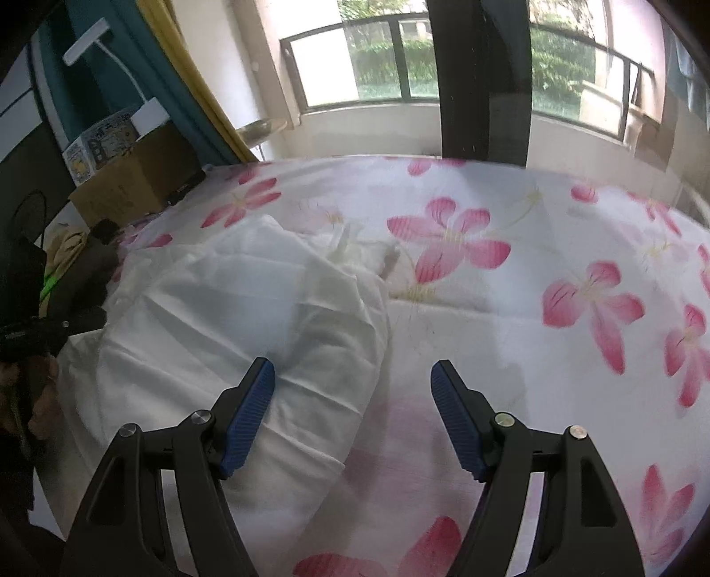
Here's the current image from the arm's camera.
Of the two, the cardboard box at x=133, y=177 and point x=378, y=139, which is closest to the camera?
cardboard box at x=133, y=177
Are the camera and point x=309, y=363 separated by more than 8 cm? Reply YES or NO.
YES.
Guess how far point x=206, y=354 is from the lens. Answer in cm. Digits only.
13.4
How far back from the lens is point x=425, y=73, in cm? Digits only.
121.4
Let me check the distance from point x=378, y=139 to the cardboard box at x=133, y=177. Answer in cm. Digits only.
159.2
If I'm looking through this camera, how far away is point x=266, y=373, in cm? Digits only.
11.0
